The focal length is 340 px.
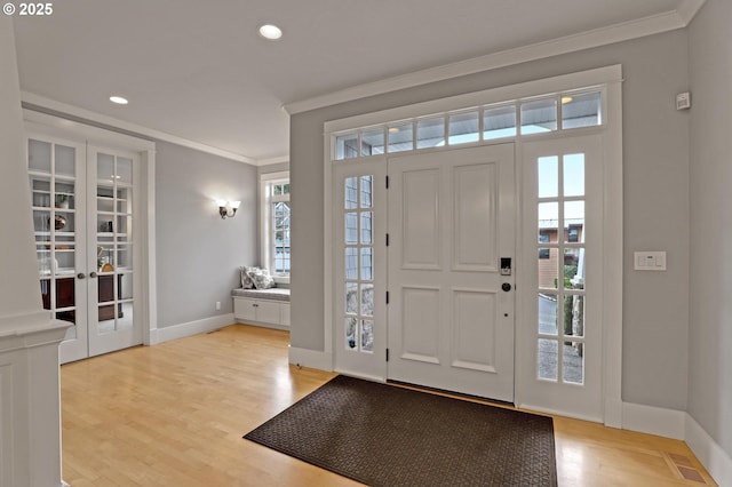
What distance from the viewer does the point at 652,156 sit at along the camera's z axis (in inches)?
90.8

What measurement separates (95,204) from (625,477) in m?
5.25

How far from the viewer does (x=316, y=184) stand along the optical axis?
11.6ft

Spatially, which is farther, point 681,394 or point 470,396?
point 470,396

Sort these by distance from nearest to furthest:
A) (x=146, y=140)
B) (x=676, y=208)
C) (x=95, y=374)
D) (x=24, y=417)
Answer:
(x=24, y=417) → (x=676, y=208) → (x=95, y=374) → (x=146, y=140)

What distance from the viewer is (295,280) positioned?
365 centimetres

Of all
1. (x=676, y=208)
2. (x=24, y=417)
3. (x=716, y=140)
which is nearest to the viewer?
(x=24, y=417)

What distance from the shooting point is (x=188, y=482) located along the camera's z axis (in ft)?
6.08

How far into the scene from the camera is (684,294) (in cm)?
224

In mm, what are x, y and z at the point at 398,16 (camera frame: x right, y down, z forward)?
(214, -1488, 2260)

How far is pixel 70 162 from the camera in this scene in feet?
12.4

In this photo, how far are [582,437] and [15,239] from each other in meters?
3.28

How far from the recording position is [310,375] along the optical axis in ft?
11.1

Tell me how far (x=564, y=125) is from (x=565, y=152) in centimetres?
22

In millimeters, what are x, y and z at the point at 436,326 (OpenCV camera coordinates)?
(615, 725, 3014)

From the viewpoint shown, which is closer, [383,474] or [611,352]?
[383,474]

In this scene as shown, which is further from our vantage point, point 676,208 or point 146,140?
point 146,140

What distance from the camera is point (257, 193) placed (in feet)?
19.8

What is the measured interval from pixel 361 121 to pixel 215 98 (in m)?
1.52

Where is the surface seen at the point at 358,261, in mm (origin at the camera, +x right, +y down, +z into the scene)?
(-72, 173, 3357)

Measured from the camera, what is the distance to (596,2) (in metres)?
2.13

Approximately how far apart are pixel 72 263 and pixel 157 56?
253 cm

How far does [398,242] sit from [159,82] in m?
2.63
